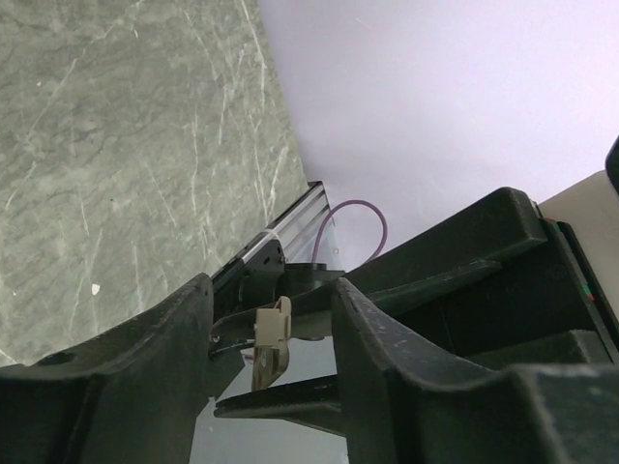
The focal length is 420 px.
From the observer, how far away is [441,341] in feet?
0.534

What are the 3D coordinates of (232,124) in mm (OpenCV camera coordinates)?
(-104, -145, 559)

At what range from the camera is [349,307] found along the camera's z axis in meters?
0.117

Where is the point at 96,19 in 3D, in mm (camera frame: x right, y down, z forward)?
(-203, -202, 386)

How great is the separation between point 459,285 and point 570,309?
0.035m

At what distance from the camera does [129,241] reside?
0.407 metres

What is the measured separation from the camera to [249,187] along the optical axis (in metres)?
0.585

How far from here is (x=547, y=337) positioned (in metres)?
0.124

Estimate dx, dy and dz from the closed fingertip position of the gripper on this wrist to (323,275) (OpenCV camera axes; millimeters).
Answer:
(29, 33, 339)

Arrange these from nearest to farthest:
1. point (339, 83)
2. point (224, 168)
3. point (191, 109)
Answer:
point (191, 109)
point (224, 168)
point (339, 83)

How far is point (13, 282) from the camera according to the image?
1.023 ft

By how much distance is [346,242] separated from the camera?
2.661ft

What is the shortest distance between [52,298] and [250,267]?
26.4cm

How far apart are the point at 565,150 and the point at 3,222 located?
64.8 centimetres

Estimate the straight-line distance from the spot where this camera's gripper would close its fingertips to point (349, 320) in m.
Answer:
0.042

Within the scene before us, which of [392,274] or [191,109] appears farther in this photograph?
[191,109]

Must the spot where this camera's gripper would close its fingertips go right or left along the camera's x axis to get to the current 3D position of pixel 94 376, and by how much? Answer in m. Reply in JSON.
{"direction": "left", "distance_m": 0.021}

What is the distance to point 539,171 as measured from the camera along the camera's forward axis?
0.602m

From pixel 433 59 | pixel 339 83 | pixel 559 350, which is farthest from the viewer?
pixel 339 83

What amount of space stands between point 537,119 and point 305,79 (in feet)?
1.131

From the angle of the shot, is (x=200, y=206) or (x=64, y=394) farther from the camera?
(x=200, y=206)

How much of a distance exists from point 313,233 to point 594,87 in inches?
17.41

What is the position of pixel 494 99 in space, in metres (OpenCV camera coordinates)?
(0.253, -0.182, 0.582)

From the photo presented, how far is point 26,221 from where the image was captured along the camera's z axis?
0.322m

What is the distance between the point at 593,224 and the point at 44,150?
378 mm

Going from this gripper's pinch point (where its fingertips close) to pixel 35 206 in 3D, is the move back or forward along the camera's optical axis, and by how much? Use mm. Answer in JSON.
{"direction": "forward", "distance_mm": 180}

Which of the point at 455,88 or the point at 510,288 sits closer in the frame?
the point at 510,288
